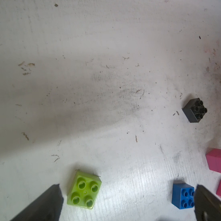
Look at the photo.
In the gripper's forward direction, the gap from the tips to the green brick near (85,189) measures 4.4 cm.
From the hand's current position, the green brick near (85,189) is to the left.
